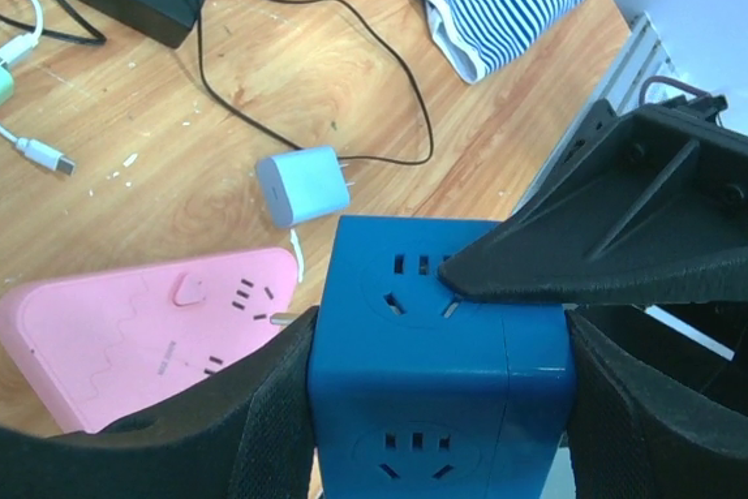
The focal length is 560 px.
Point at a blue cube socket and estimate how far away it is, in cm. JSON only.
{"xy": [441, 370], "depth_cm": 11.6}
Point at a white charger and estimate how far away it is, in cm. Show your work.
Pixel: (302, 181)
Opposite edges: (265, 197), (340, 170)
Apparent size = √((340 − 265)² + (197 − 170)²) = 80 px
Physical size ≈ 4.8 cm
Distance = focal length × physical size ÷ apparent size = 560 × 4.8 ÷ 80 = 33.6 cm
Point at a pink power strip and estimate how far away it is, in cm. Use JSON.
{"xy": [115, 335], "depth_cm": 24.1}
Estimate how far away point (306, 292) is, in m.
0.353
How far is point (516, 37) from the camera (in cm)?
52.7
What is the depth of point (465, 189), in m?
0.464
